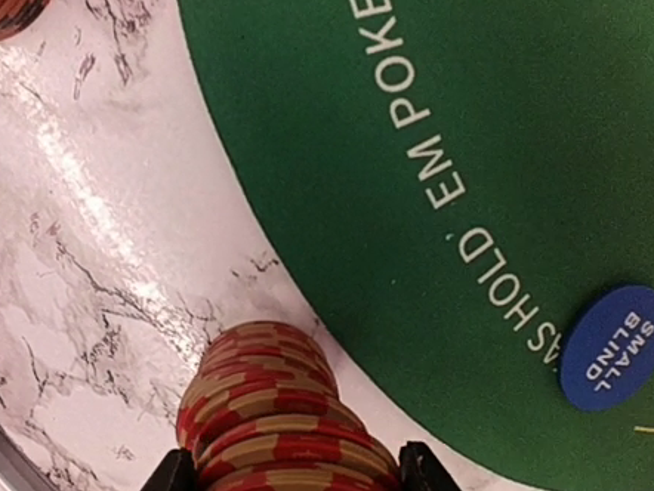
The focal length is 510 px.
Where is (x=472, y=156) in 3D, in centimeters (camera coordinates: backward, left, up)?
(-13.6, -4.0, 2.4)

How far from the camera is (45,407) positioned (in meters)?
0.144

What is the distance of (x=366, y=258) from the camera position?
14.0 centimetres

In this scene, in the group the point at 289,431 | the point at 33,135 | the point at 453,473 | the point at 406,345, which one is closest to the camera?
the point at 289,431

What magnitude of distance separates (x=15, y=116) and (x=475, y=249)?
5.35 inches

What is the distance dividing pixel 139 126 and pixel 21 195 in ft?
0.135

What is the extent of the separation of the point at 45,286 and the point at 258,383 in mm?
76

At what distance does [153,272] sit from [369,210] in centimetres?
6.2

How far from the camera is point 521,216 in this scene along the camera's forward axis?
0.142m

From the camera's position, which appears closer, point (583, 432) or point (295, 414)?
point (295, 414)

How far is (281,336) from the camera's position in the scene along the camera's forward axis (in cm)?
13.3

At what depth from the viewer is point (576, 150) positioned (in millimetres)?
139

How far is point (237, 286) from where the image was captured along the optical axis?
5.52 inches

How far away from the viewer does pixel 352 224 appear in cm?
13.7

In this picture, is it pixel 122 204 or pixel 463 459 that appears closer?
pixel 122 204

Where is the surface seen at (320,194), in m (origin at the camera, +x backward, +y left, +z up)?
(-0.133, 0.002, 0.013)

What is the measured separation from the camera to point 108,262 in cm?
13.4

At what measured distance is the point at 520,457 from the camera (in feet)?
0.554

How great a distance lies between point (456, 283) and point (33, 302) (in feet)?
0.412

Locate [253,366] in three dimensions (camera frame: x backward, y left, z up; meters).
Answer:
(-0.112, 0.016, -0.027)

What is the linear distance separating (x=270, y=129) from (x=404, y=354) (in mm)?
76

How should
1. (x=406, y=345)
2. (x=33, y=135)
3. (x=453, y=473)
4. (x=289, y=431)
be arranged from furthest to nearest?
(x=453, y=473), (x=406, y=345), (x=33, y=135), (x=289, y=431)
